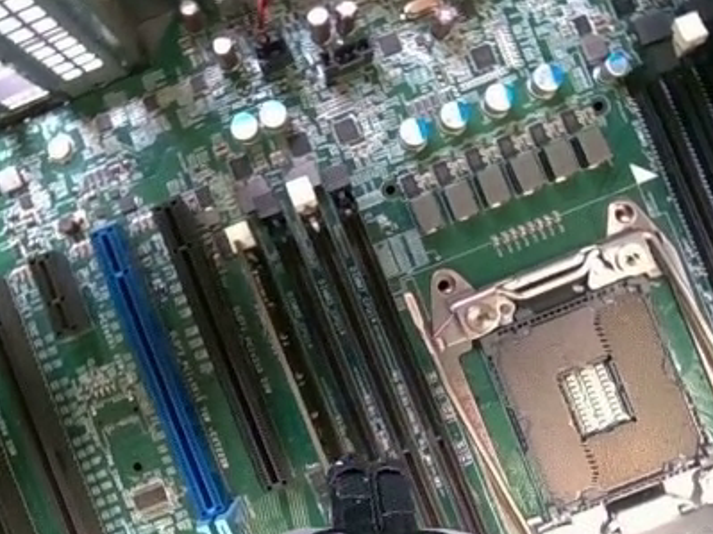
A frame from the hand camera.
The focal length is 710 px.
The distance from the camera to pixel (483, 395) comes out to 20.9 centimetres.
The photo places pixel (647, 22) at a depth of 21.0 centimetres.
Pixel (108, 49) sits 19.3 centimetres from the camera.
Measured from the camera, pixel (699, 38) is 19.6 centimetres away.
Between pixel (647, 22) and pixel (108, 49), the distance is 15.4 centimetres.
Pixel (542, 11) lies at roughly 21.5 centimetres from the camera.
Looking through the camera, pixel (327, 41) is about 21.3 centimetres away.
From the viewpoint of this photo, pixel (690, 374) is 21.0 centimetres away.
